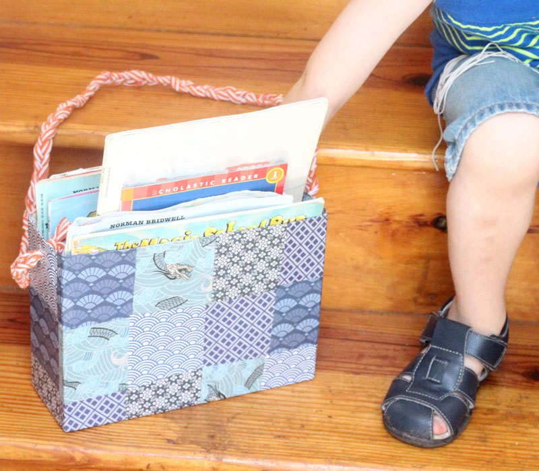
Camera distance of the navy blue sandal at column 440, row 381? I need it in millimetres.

around 937 mm

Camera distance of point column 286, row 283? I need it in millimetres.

around 909 mm

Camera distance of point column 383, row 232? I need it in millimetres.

around 1046 mm

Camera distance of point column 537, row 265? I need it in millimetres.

around 1058 mm

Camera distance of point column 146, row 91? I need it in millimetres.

around 1088 mm

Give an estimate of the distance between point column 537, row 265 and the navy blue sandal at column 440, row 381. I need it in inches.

around 7.5 in

